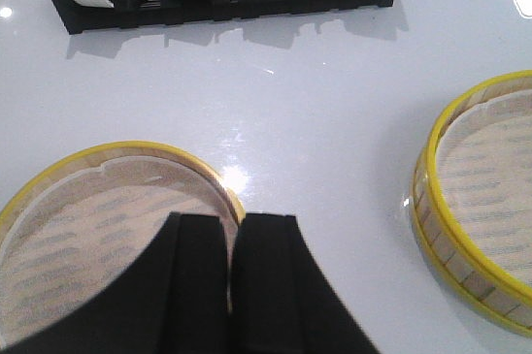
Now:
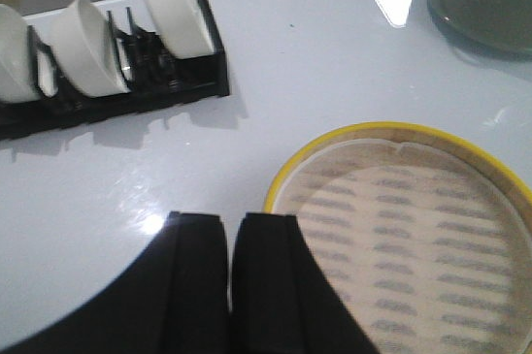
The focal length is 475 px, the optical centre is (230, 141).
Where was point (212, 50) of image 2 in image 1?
out of view
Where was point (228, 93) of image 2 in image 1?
[391, 4]
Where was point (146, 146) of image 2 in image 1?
[294, 49]
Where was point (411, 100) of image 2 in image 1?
out of view
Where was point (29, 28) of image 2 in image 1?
out of view
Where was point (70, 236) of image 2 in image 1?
[217, 118]
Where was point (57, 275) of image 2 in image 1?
[203, 151]
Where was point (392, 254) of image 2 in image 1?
out of view
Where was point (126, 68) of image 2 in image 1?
out of view
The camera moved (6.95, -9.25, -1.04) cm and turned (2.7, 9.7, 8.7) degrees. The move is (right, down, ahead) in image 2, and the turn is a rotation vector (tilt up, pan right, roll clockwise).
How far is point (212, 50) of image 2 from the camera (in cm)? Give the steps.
Match in image 1: out of view, so can't triangulate
Estimated depth ~ 56.3 cm
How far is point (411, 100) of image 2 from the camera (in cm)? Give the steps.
Match in image 1: out of view, so can't triangulate
Estimated depth ~ 59.6 cm
